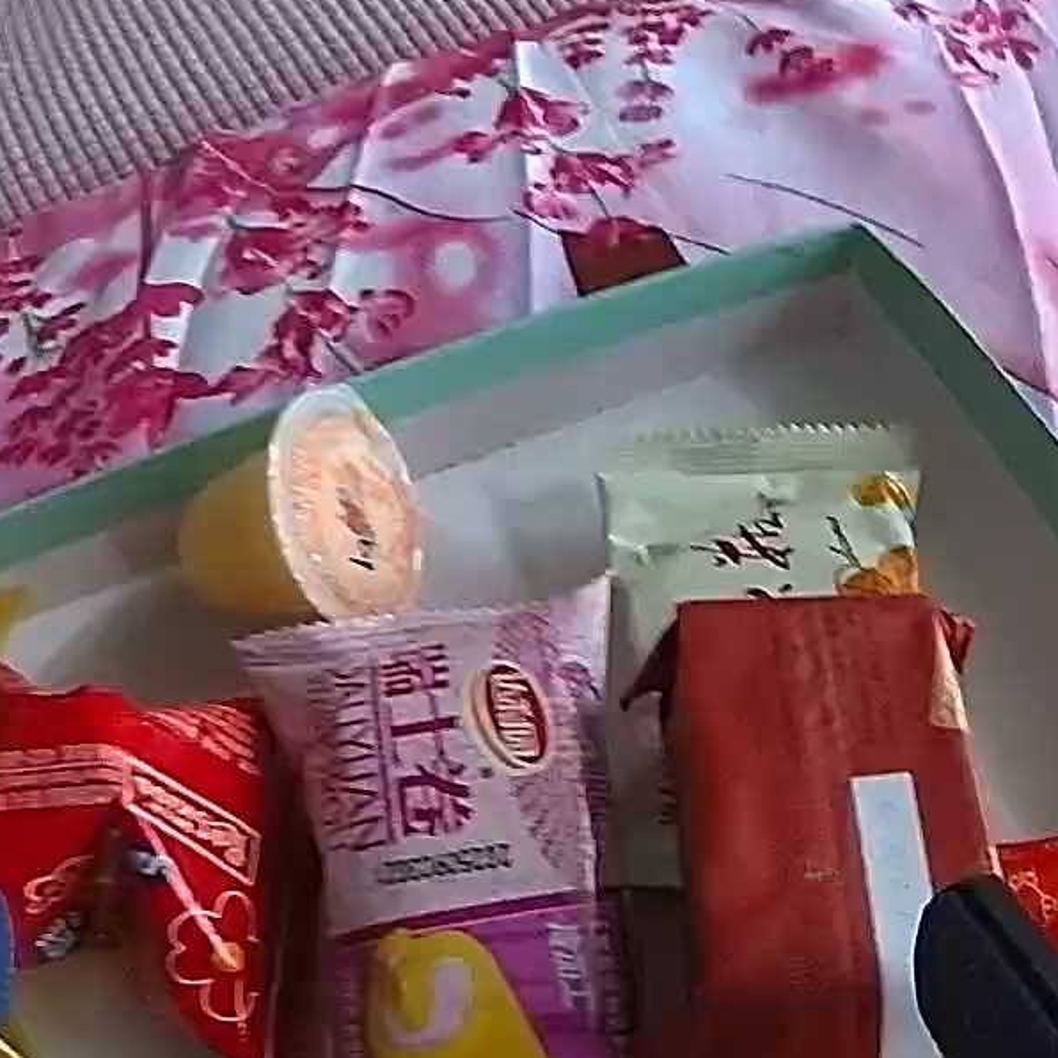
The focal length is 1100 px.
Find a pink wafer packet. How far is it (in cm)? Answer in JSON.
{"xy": [451, 849], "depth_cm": 15.0}
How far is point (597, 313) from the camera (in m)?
0.22
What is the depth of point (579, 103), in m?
0.31
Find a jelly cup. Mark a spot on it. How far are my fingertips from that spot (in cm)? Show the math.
Where the fingertips would meet: at (463, 858), depth ≈ 12.9 cm
Jelly cup: at (311, 522), depth ≈ 19.5 cm
Ahead = object depth - fingertip depth = 19.5 - 12.9 = 6.6 cm
Right of the fingertips ≈ -2.7 cm
Down from the fingertips ≈ -4.3 cm
Distance = √(ahead² + right² + down²) = √(6.6² + (-2.7)² + (-4.3)²) = 8.3 cm
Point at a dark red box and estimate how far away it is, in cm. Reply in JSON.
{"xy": [806, 849], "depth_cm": 13.1}
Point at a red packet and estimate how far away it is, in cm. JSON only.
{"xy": [134, 868], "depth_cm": 15.0}
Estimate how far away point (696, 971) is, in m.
0.13
